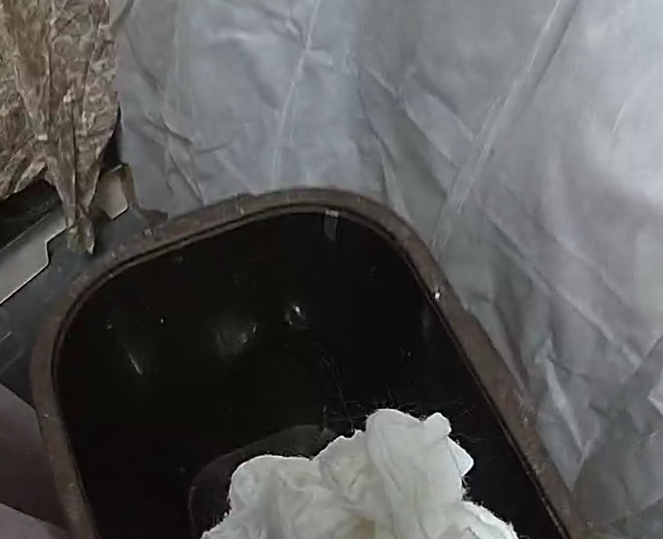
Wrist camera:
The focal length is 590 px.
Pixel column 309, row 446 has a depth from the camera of 51 cm.
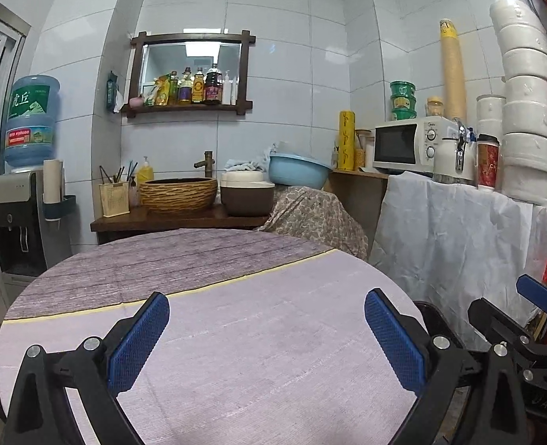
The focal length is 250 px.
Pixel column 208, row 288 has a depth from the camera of 42 cm.
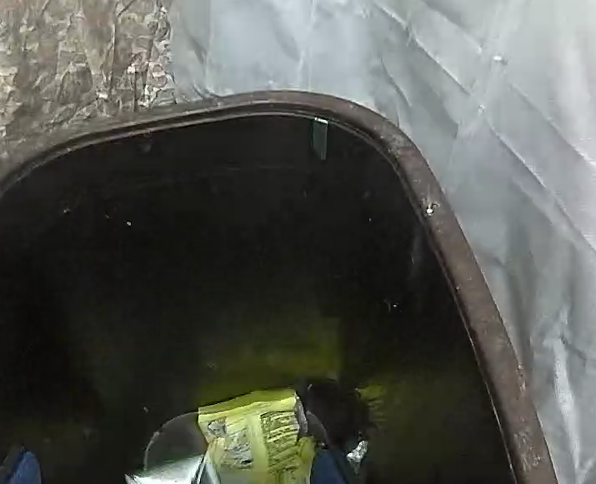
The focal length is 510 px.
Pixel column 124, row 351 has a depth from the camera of 33 cm.
